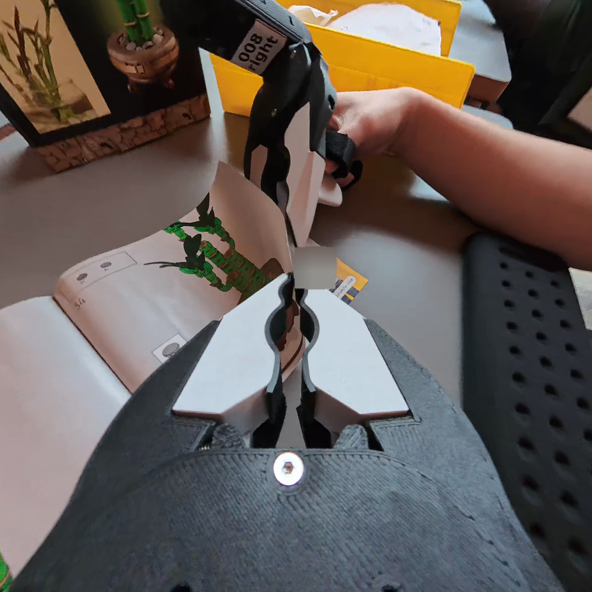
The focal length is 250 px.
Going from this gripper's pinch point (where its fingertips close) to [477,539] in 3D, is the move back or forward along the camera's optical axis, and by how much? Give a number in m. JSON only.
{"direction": "back", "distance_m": 0.111}

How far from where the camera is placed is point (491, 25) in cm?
58.6

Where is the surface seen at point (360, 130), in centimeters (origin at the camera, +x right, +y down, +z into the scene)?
(5.5, -13.9, 21.0)

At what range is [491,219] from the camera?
9.94 inches

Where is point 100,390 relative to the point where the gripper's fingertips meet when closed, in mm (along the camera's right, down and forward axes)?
(-128, 76, 10)

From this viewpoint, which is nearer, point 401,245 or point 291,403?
point 291,403

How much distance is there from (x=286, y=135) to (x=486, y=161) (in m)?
0.188

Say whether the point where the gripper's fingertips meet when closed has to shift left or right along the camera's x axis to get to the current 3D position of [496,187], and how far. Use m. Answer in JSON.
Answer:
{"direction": "right", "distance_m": 0.190}

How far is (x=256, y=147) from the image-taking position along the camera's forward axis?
0.720 ft

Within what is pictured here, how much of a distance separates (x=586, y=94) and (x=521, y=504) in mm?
500

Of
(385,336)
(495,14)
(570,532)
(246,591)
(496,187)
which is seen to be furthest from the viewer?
(495,14)

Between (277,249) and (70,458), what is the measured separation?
18.2 cm

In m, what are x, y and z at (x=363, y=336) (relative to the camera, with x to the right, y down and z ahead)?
(0.024, 0.014, 0.088)

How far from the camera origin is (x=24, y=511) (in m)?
0.133

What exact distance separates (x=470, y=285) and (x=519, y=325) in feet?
0.156

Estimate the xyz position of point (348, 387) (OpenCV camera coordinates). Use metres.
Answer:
(0.015, 0.026, 0.071)

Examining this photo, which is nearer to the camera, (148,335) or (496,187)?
(148,335)

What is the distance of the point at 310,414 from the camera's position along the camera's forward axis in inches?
3.00

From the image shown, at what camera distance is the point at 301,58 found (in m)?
0.183

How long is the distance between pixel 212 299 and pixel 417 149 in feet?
0.806

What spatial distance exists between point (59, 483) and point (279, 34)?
12.85 inches

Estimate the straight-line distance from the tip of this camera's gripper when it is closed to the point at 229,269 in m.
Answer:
0.089

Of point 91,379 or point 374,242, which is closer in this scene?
point 91,379

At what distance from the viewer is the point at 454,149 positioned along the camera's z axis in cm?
23.5

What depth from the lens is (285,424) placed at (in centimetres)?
16.8

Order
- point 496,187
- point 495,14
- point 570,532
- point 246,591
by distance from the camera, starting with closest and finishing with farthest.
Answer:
point 246,591 < point 570,532 < point 496,187 < point 495,14

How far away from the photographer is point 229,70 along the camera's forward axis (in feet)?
0.942
